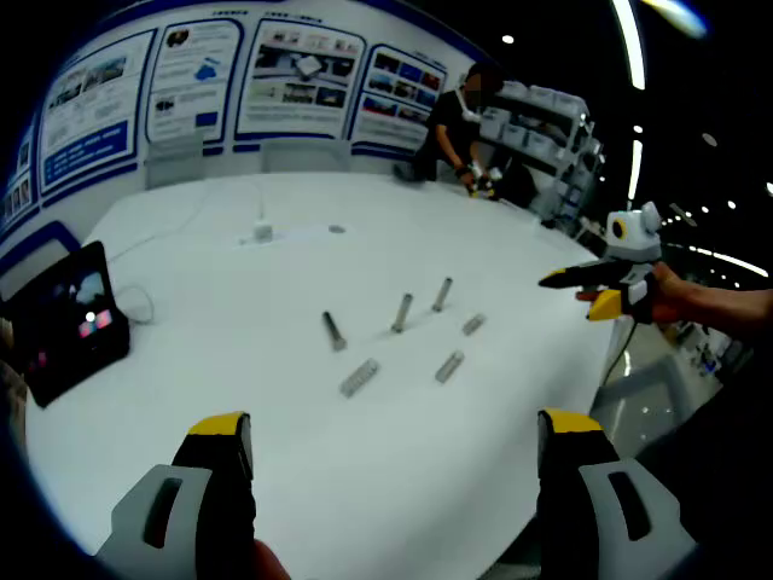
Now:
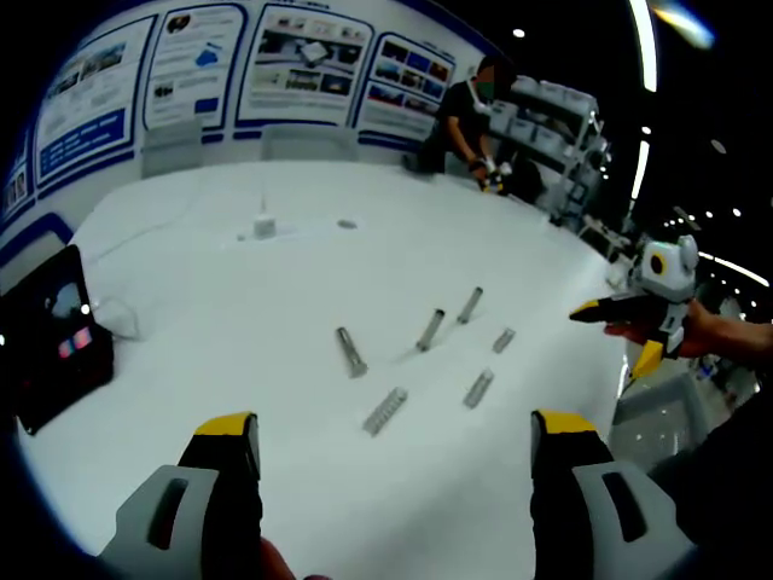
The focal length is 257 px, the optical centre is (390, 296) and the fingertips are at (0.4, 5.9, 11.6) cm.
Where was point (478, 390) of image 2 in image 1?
[449, 368]
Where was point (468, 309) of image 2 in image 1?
[440, 299]
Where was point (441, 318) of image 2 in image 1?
[410, 301]
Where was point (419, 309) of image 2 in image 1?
[396, 298]
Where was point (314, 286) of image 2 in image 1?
[305, 281]
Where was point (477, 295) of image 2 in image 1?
[448, 284]
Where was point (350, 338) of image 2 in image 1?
[333, 320]
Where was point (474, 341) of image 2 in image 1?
[446, 326]
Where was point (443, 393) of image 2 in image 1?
[415, 369]
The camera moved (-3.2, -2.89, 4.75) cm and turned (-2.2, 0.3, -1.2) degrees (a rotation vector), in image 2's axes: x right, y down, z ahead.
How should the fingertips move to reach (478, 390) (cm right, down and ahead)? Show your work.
In image 1: (449, 368)
Lens distortion: too large to triangulate
Estimated depth ≈ 26.0 cm
Right of the camera ≈ 9.8 cm
Down from the camera ≈ 10.5 cm
From the fingertips = (right, down, depth) − fingertips = (9.8, 10.5, 26.0) − (0.4, 5.9, 11.6) = (9.4, 4.6, 14.4) cm
Between the fingers? no
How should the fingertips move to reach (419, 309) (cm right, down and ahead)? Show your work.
In image 1: (396, 298)
Lens distortion: small
Corrected for the turn = (396, 298) rotated by (2.2, -0.3, 1.2) degrees = (395, 288)
Disparity in x = 395 − 419 = -24 px
Pixels from centre = 395 − 390 = 5 px
Depth = (focal length × move right − pixels from centre × move ahead) / disparity = (257 × (-3.2) − 5 × 4.75) / (-24) = (-822.4 − 23.75) / (-24) = -846.15 / (-24) = 35.3 cm
Right of the camera = (x − centre x) × depth / focal length = (419 − 390) × 35.3 / 257 = 4.0 cm
Down from the camera = (y − centre y) × depth / focal length = (309 − 296) × 35.3 / 257 = 1.8 cm
From the fingertips = (right, down, depth) − fingertips = (4.0, 1.8, 35.3) − (0.4, 5.9, 11.6) = (3.6, -4.1, 23.7) cm
Between the fingers? no
